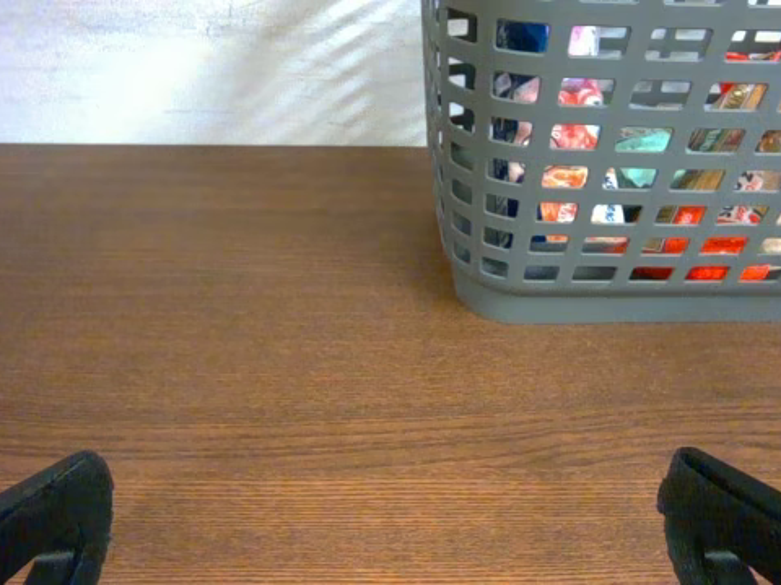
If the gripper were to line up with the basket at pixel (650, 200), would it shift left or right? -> Confirmed: right.
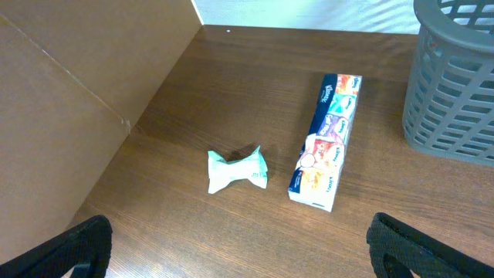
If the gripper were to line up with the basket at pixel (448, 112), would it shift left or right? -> Confirmed: right.
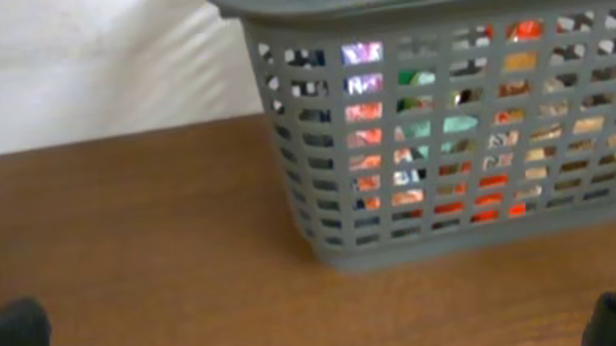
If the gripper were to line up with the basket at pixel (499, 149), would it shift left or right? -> Confirmed: right.
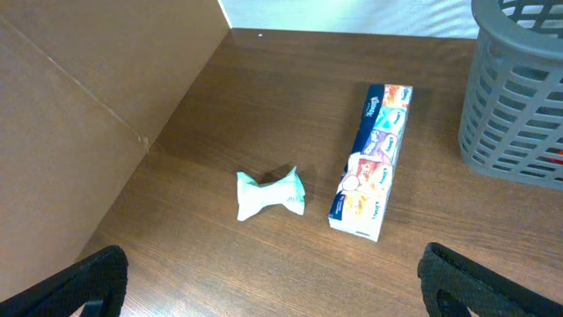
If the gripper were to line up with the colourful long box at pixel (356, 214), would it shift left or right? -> Confirmed: right.
